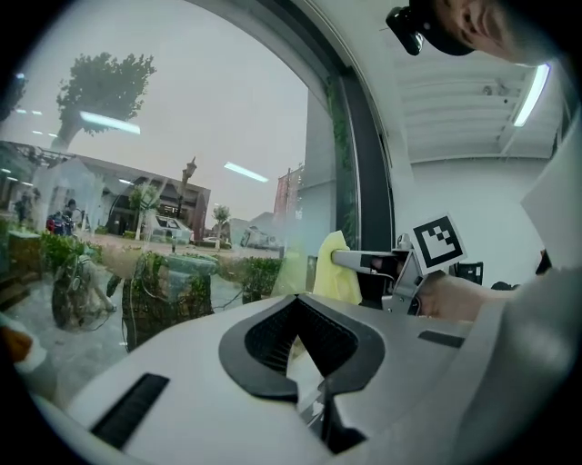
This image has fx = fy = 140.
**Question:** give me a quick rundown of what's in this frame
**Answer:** Fisheye view from a gripper next to a large window, with trees, hedges and parked vehicles visible through the glass. On the right is a white room with ceiling lights, where a hand is near a second gripper-like device holding something. Part of a person's face and a dark cap show at the top right.

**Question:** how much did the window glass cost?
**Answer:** Can't tell the price of the glass from a photo.

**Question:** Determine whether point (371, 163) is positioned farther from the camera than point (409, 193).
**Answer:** No.

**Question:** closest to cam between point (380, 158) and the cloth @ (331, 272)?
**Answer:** The cloth @ (331, 272).

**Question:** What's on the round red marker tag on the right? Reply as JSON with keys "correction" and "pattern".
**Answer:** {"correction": "the tag is square and black and white, not round and red", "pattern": "blocky black-and-white fiducial pattern"}

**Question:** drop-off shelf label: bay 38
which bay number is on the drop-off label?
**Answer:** Bay 38

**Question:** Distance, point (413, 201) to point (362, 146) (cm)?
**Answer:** 105.2 cm.

